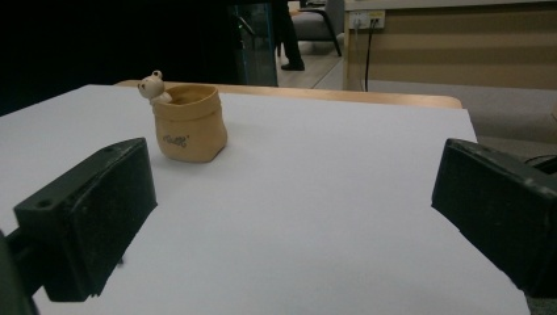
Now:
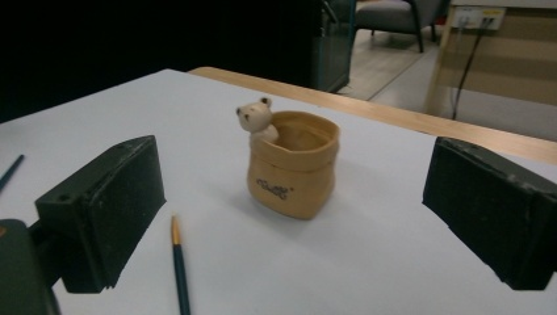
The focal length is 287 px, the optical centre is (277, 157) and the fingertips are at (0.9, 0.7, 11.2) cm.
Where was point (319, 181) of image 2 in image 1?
[208, 128]
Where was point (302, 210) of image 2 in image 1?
[200, 153]
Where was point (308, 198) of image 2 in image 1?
[201, 142]
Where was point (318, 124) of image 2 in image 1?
[204, 90]
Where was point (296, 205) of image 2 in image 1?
[194, 149]
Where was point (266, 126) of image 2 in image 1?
[160, 93]
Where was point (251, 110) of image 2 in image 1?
[146, 81]
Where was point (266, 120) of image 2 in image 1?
[158, 87]
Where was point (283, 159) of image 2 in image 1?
[175, 113]
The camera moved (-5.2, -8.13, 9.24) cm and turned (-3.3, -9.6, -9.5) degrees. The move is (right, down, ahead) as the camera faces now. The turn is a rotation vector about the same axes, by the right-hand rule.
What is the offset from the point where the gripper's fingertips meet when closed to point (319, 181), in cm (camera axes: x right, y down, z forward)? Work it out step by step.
Same point in image 1: (208, 128)
Lens distortion: small
Without the rotation = (208, 128) rotated by (3.3, 9.6, 9.5) degrees = (264, 105)
Parallax in y = 105 - 181 = -76 px
Pixels from centre = 105 - 157 = -52 px
Depth = (focal length × move down - pixels from centre × move ahead) / parallax = (287 × (-8.13) - (-52) × 9.24) / (-76) = (-2333.31 - (-480.48)) / (-76) = -1852.83 / (-76) = 24.4 cm
Right of the camera = (x - centre x) × depth / focal length = (319 - 277) × 24.4 / 287 = 3.6 cm
Down from the camera = (y - centre y) × depth / focal length = (181 - 157) × 24.4 / 287 = 2.0 cm
From the fingertips = (right, down, depth) - fingertips = (3.6, 2.0, 24.4) - (0.9, 0.7, 11.2) = (2.7, 1.3, 13.2) cm
Between the fingers? no
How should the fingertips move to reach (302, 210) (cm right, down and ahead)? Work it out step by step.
Same point in image 1: (200, 153)
Lens distortion: small
Without the rotation = (200, 153) rotated by (3.3, 9.6, 9.5) degrees = (252, 128)
Parallax in y = 128 - 210 = -82 px
Pixels from centre = 128 - 157 = -29 px
Depth = (focal length × move down - pixels from centre × move ahead) / parallax = (287 × (-8.13) - (-29) × 9.24) / (-82) = (-2333.31 - (-267.96)) / (-82) = -2065.35 / (-82) = 25.2 cm
Right of the camera = (x - centre x) × depth / focal length = (302 - 277) × 25.2 / 287 = 2.2 cm
Down from the camera = (y - centre y) × depth / focal length = (210 - 157) × 25.2 / 287 = 4.7 cm
From the fingertips = (right, down, depth) - fingertips = (2.2, 4.7, 25.2) - (0.9, 0.7, 11.2) = (1.3, 4.0, 14.0) cm
Between the fingers? no
